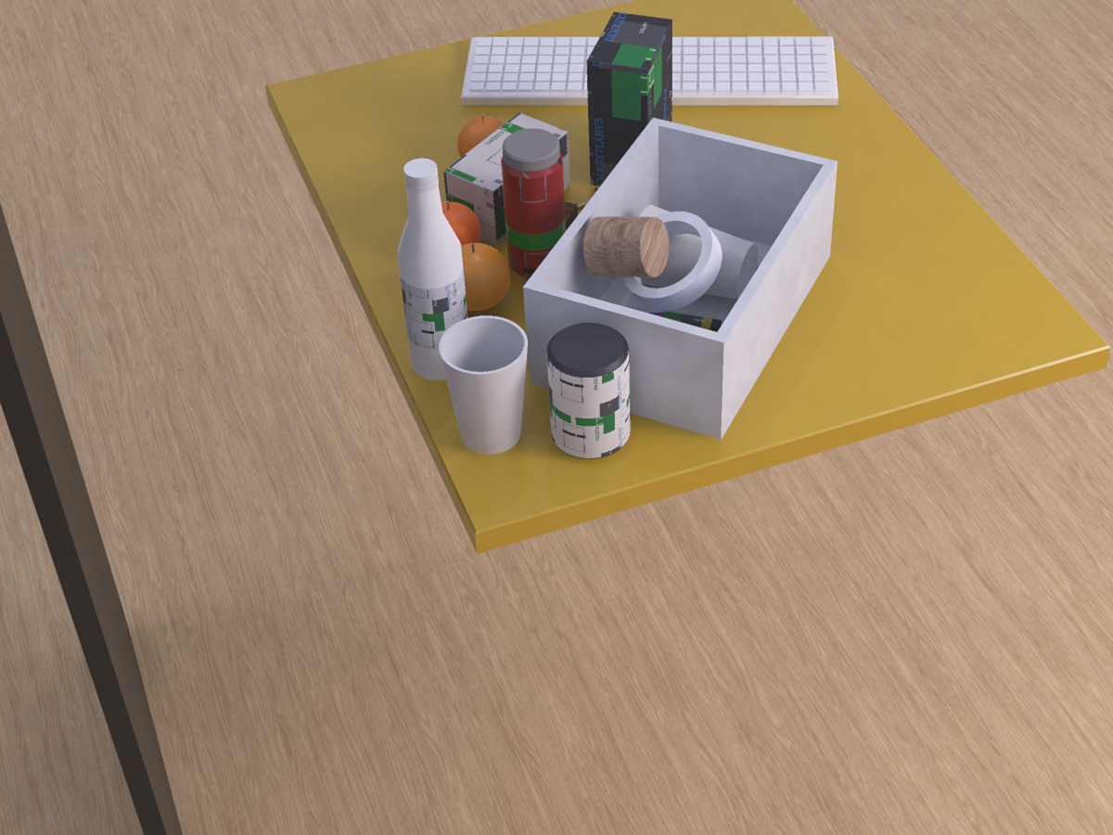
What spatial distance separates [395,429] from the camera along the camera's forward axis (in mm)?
2992

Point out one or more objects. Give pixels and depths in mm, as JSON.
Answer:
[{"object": "box", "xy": [627, 86], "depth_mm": 1926}, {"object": "cylinder", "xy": [626, 247], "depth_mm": 1743}]

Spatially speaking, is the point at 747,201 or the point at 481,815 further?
the point at 481,815

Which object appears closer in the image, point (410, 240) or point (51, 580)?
point (410, 240)

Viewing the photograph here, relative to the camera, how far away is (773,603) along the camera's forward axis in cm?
269.0

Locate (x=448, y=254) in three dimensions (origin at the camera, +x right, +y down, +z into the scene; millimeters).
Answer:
(-100, -151, 1712)

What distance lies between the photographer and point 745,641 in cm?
264.0

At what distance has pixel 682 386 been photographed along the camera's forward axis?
1.705 m

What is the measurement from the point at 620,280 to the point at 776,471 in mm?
1049

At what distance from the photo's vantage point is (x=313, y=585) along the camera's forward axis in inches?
108.27

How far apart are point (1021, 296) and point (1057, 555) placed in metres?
0.972

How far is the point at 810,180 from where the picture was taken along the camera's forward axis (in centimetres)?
185.6

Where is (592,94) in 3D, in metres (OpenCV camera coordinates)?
(0.038, -0.340, 1.946)

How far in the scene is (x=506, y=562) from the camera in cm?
276.9

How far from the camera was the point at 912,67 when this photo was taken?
12.157 ft

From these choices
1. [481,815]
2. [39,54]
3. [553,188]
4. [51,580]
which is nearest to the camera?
[553,188]

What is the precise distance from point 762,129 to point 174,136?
6.020 ft

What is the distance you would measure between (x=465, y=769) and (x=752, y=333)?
997 mm
